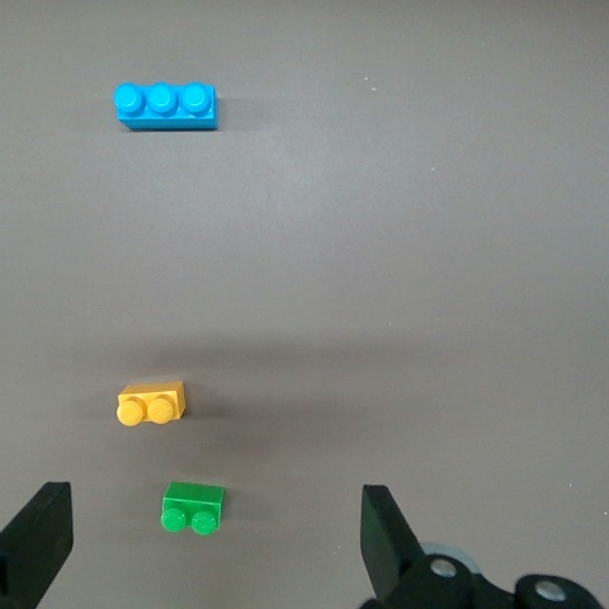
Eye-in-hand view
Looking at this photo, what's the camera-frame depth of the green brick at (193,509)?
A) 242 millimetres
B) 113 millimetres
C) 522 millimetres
C
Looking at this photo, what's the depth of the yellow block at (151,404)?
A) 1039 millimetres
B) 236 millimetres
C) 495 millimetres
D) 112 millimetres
C
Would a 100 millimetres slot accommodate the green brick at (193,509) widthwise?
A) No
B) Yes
B
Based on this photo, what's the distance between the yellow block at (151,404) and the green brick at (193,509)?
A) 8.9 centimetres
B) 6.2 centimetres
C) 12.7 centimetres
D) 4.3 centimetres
C
